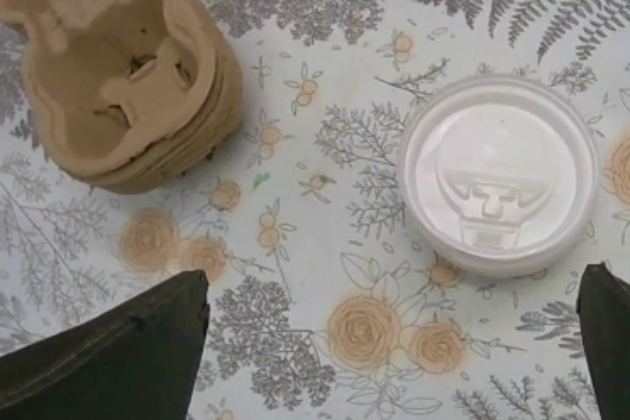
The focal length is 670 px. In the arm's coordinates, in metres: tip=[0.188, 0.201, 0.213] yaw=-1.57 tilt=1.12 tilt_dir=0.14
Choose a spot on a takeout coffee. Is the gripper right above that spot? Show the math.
Takeout coffee: pixel (498, 197)
Where the gripper would land: (505, 329)
Offset right in the image ≈ 0.004 m
Offset up in the image ≈ 0.059 m
Image right, in the arm's axes = (cos(yaw), sin(yaw)) = (cos(-1.57), sin(-1.57)) = (0.001, -1.000)
Image up, in the arm's axes = (-sin(yaw), cos(yaw)) = (1.000, 0.001)
Move = offset right · image right + offset up · image up = 0.004 · (0.001, -1.000) + 0.059 · (1.000, 0.001) = (0.059, -0.004) m
Target = tip + move = (0.188, 0.201) + (0.059, -0.004) = (0.247, 0.197) m
Distance to move = √(0.059² + (-0.004)²) = 0.059 m
Lined up (within 0.02 m)? 0.059 ≥ 0.02, so no
